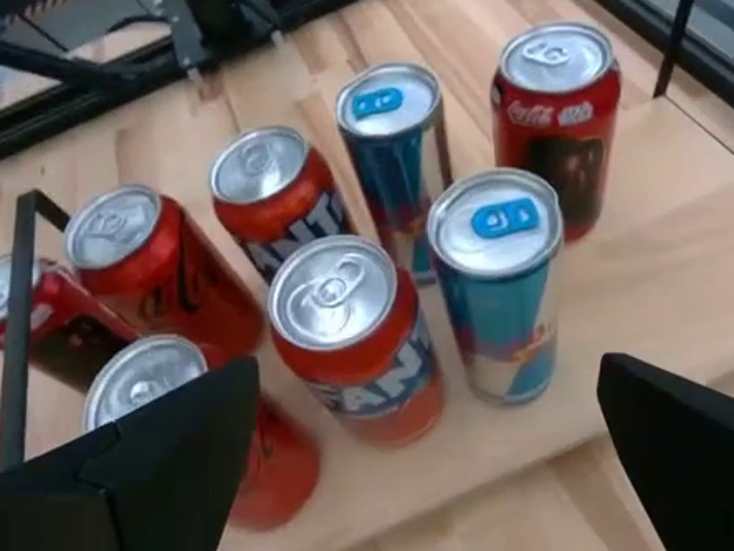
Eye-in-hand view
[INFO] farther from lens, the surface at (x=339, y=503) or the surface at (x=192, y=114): surface at (x=192, y=114)
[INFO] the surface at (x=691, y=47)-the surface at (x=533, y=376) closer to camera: surface at (x=533, y=376)
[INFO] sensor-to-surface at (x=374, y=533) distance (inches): 11.1
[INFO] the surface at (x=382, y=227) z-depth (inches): 12.2
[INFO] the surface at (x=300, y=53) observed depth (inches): 24.3
